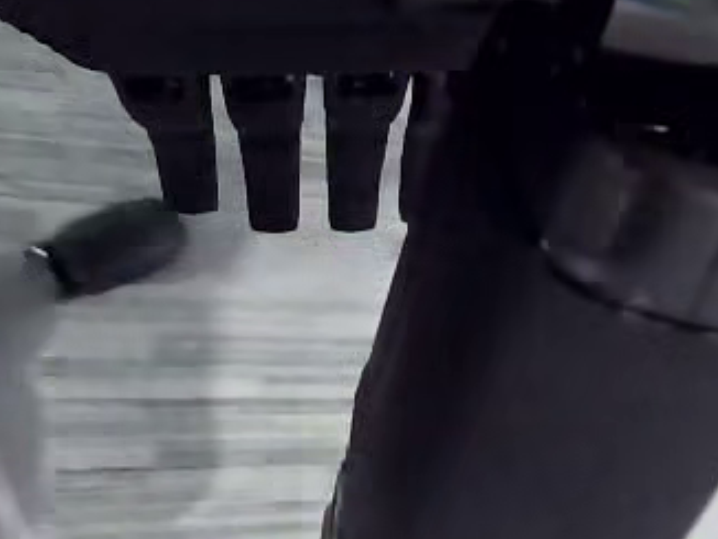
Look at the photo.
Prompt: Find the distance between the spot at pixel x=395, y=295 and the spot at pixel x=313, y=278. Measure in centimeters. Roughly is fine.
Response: Around 60 cm, point to point.

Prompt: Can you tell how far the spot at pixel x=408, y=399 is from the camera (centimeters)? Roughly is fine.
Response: Maybe 7 cm.

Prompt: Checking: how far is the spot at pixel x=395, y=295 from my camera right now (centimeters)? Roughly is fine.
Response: Its depth is about 7 cm.

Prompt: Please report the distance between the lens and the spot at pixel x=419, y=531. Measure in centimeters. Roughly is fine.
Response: I'd estimate 7 cm.

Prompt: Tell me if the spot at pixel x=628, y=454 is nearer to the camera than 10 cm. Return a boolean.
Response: true

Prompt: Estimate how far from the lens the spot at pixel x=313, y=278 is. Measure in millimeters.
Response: The camera is 668 mm from the spot at pixel x=313, y=278.

